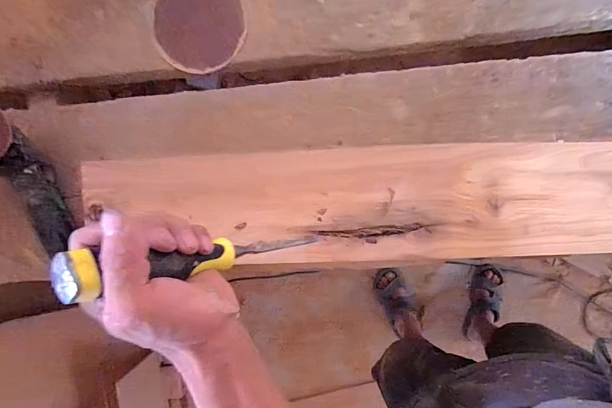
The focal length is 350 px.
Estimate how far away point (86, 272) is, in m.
0.294
